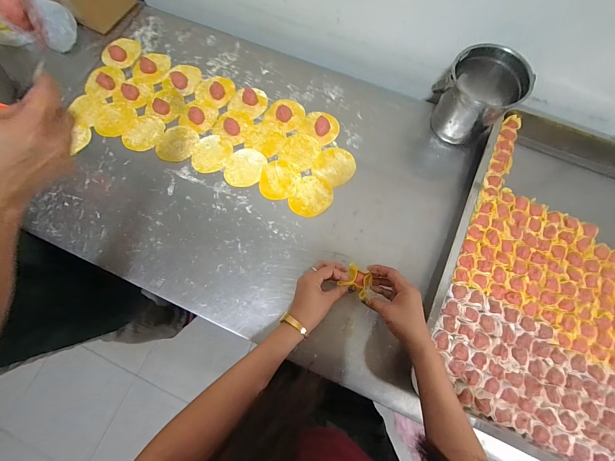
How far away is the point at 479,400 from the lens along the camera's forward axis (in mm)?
434

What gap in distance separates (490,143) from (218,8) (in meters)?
0.68

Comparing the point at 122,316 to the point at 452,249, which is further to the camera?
the point at 122,316

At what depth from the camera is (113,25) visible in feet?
2.25

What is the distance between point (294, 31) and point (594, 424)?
2.923 feet

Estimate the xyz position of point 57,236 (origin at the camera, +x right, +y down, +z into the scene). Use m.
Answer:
(-0.475, 0.011, 0.536)

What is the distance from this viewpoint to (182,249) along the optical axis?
540 mm

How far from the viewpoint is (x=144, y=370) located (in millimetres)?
1196

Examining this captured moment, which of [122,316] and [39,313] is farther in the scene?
[122,316]

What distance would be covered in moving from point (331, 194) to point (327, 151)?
0.10m

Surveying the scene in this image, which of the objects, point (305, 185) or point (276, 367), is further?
point (305, 185)

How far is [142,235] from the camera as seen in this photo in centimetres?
54.1

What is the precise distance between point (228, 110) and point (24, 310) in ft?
1.72

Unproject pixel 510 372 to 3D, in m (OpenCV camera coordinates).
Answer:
(0.323, 0.226, 0.448)

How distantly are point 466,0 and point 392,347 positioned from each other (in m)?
0.62

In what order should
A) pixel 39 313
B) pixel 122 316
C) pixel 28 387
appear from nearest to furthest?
1. pixel 39 313
2. pixel 122 316
3. pixel 28 387

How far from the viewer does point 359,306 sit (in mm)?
508

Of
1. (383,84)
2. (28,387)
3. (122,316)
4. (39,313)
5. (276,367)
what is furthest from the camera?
(28,387)

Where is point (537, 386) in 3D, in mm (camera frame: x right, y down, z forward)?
(360, 245, 441)

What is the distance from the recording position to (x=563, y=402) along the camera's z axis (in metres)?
0.44

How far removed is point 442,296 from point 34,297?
2.299ft

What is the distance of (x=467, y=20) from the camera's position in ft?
1.70

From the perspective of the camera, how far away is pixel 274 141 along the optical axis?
59.9cm
